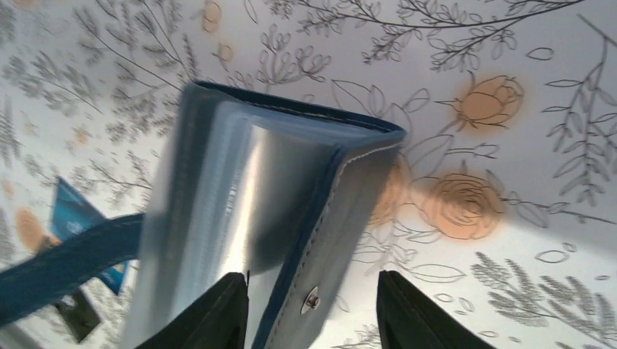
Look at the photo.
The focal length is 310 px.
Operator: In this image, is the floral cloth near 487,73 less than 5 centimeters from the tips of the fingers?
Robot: No
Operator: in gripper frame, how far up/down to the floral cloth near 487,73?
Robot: Up: 5.8 centimeters
